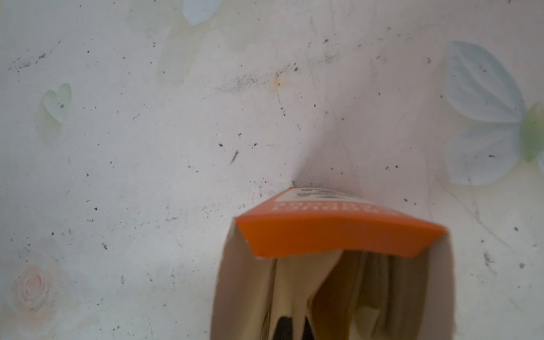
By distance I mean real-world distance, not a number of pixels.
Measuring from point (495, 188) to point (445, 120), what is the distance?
47 millimetres

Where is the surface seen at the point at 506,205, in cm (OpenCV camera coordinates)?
(13.8, 2.0, 14.8)

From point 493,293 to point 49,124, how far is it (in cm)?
36.8

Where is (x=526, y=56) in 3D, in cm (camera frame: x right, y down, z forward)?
(15.1, -6.3, 15.0)

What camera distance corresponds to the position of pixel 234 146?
8.07 inches

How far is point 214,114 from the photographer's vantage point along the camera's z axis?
0.696 ft

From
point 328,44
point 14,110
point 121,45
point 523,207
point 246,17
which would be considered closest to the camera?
point 523,207

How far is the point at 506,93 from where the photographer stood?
0.499 ft

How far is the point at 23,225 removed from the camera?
26.7 cm

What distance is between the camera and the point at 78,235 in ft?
0.81

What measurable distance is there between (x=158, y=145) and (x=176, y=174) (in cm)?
2.9

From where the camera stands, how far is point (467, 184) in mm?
155

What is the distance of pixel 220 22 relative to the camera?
21.6cm

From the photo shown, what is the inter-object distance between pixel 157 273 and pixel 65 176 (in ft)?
0.40

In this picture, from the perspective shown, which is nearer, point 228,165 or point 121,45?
point 228,165

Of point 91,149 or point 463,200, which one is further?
point 91,149

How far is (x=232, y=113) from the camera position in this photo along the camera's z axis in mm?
207
